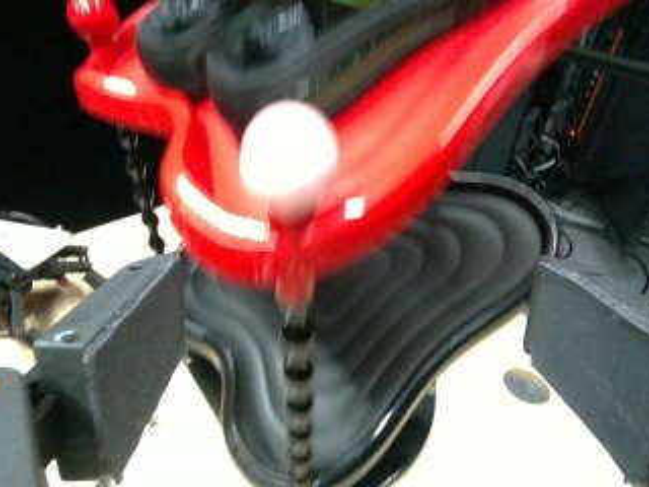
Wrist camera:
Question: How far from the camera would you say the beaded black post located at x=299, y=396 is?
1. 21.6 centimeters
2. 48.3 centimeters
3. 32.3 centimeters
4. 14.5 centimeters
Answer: 1

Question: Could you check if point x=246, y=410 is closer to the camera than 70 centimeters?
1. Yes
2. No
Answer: 1

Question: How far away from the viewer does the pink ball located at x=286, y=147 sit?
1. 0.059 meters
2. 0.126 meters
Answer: 2

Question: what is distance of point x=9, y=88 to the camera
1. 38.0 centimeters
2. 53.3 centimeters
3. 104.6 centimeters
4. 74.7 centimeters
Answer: 3

